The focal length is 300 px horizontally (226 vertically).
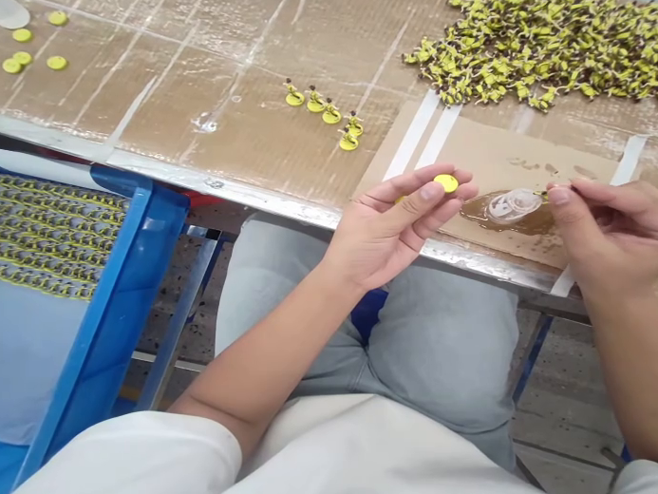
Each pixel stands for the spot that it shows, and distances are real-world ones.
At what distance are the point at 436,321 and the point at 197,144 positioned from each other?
13.78 inches

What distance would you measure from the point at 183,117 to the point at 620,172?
1.412 ft

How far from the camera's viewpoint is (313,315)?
0.831ft

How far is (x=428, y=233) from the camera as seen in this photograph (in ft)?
0.740

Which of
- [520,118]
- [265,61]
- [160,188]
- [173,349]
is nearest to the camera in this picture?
[520,118]

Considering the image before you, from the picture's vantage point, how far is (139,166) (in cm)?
31.6

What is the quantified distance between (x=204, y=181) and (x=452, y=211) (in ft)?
0.784

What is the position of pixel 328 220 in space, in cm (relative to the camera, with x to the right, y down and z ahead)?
(0.1, -3.3, 28.5)

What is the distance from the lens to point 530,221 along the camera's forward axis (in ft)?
0.847

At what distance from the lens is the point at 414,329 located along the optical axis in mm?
341

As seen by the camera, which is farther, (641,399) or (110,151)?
(110,151)

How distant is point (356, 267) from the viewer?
0.228 m

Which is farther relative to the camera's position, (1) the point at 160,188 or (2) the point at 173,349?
(2) the point at 173,349

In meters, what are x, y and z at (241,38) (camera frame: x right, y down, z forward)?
(-0.088, -0.282, 0.315)

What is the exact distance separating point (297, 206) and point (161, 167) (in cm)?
14.4

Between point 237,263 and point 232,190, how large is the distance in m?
0.137

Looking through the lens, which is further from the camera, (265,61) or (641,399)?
(265,61)

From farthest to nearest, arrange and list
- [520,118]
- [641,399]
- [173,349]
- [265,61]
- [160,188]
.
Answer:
[173,349] → [160,188] → [265,61] → [520,118] → [641,399]

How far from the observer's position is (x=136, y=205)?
0.431 meters

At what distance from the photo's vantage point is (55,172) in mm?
569

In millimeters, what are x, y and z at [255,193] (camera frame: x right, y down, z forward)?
(-70, -68, 299)

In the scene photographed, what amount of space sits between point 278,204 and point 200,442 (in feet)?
0.843

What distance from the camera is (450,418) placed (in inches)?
12.53
